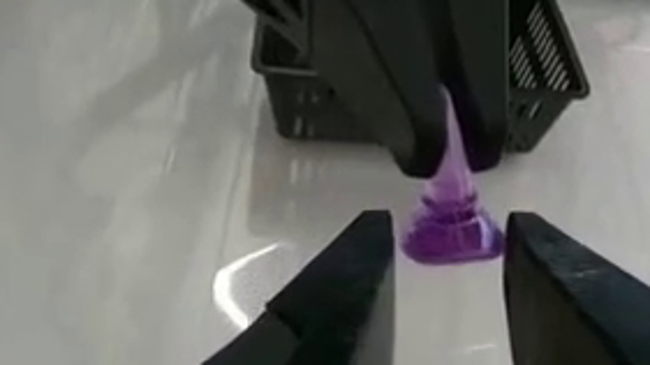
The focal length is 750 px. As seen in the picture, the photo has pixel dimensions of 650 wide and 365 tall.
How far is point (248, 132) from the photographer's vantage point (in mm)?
379

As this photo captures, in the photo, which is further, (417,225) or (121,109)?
(121,109)

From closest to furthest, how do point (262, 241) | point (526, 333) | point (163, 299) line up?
point (526, 333), point (163, 299), point (262, 241)

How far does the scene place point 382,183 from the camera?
1.182 feet

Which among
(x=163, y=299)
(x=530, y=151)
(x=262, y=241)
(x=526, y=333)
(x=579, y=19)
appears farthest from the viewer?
(x=579, y=19)

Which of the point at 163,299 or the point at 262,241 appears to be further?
the point at 262,241

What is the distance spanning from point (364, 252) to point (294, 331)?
0.81 inches

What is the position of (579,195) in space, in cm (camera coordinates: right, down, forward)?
(12.6, 0.6, 36.5)

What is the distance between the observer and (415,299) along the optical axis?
0.31 metres

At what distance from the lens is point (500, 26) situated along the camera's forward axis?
101 millimetres

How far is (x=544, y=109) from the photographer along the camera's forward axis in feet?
1.14

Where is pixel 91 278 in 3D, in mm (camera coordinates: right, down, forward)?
(-92, 37, 311)

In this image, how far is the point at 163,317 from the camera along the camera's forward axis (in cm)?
30.0

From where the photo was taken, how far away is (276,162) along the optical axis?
0.36m

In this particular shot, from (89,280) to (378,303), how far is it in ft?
0.82

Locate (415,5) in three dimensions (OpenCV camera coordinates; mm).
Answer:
(12, -24, 102)

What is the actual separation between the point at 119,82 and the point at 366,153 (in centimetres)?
13.5

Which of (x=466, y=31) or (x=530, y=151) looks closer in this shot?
(x=466, y=31)

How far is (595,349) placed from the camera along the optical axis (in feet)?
0.24

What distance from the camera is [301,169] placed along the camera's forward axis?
36.2cm

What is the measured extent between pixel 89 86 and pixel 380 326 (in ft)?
1.11

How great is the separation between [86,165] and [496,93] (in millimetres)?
288

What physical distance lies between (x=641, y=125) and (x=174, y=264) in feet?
0.86
